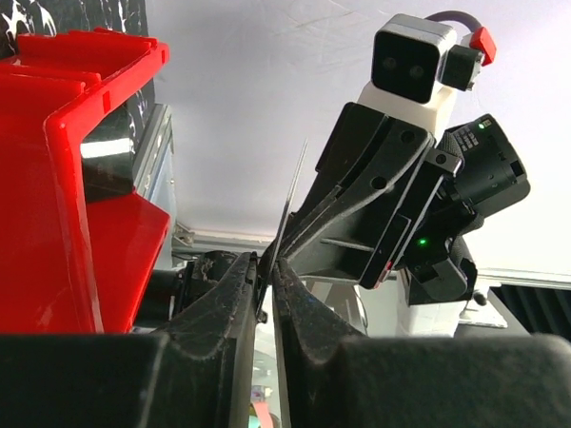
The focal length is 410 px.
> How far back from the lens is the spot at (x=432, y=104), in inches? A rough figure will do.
The depth is 10 in.
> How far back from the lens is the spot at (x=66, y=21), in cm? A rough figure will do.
It's roughly 27 cm from the lens.
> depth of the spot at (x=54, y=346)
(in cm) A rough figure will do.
Roughly 3 cm.
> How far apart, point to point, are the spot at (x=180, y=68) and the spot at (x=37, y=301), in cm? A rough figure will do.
I'd say 44 cm.
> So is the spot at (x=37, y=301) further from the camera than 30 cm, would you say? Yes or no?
No.
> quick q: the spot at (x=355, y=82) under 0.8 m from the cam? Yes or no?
Yes.
